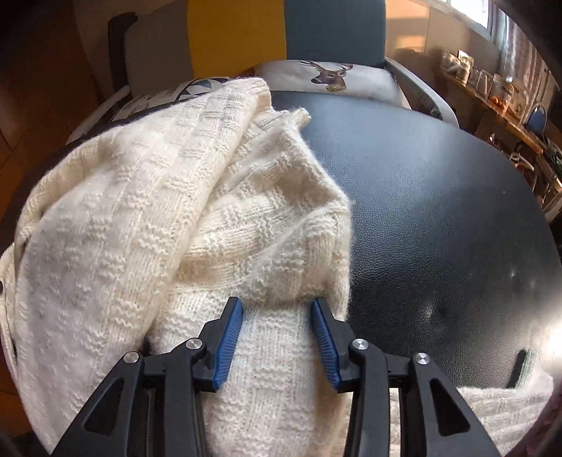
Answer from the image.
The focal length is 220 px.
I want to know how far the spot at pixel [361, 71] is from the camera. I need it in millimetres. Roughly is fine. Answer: 448 mm
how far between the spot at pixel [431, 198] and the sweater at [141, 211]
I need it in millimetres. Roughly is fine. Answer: 224 mm
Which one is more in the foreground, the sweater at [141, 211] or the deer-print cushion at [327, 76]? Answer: the sweater
